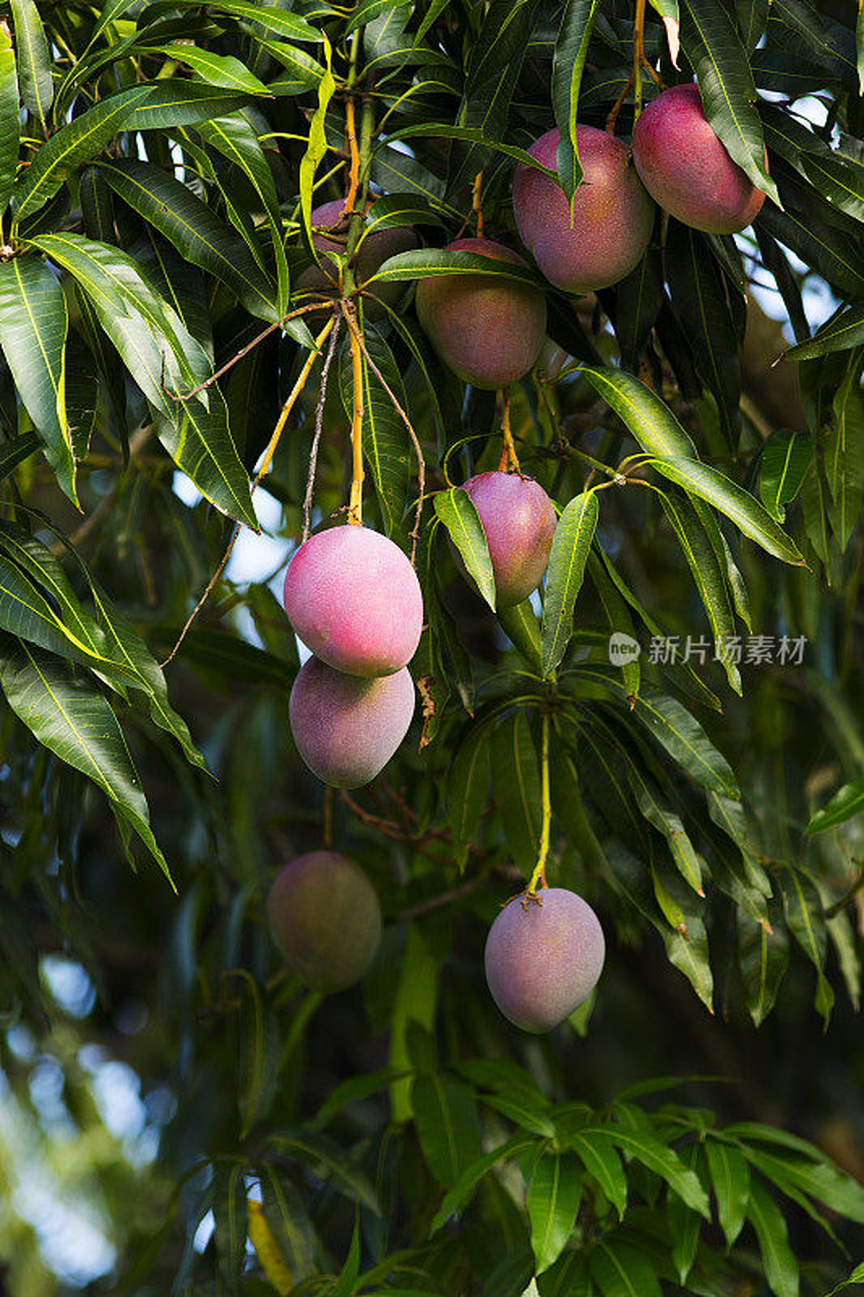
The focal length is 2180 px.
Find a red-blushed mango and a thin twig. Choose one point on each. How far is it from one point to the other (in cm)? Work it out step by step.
Red-blushed mango: pixel (594, 213), depth ≈ 136.8 cm
Thin twig: pixel (404, 420), depth ≈ 134.4 cm
Difference across the image ≈ 17.8 cm
Depth difference = 136.8 - 134.4 = 2.4 cm
Total distance = √(difference across the image² + depth difference²) = √(17.8² + 2.4²) = 18.0 cm
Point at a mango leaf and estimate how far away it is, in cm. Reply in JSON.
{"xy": [381, 425], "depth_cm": 137.0}
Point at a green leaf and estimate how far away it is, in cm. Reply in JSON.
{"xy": [159, 367], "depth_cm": 124.8}
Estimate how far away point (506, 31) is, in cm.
136.2
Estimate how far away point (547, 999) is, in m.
1.47
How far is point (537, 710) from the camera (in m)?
1.74
